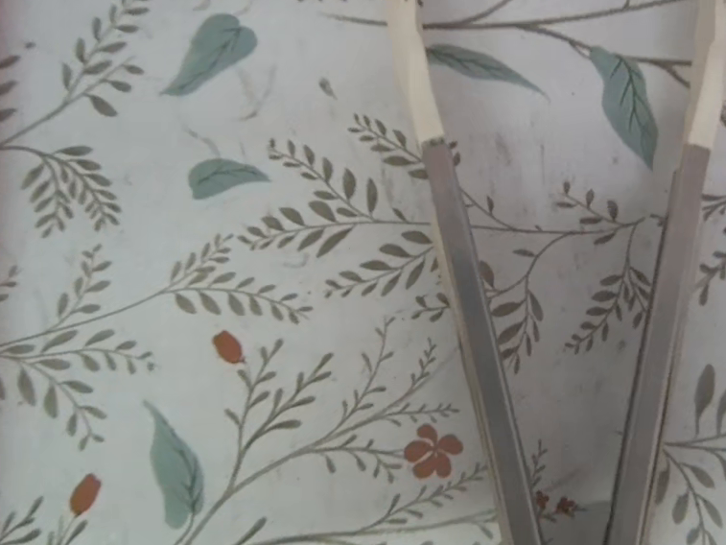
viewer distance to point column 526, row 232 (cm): 18.5
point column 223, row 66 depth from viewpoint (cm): 22.1
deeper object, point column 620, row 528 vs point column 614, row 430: point column 614, row 430
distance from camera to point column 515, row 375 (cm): 17.5
